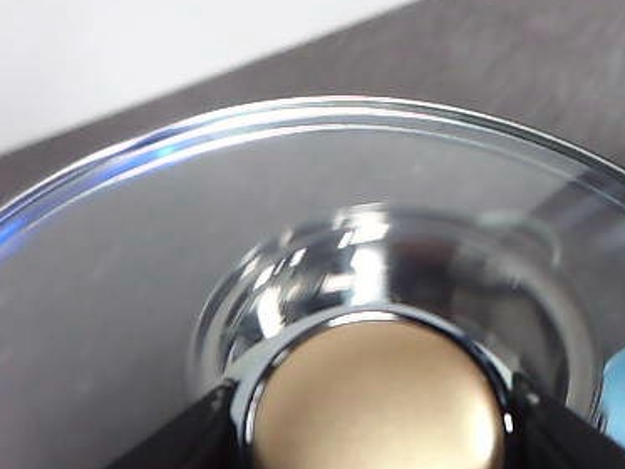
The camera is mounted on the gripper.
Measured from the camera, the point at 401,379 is 109 millimetres away.
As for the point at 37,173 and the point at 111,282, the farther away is the point at 37,173.
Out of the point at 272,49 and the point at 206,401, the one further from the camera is the point at 272,49.
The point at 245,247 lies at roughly 211 millimetres from the camera.
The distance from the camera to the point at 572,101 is 842 millimetres.
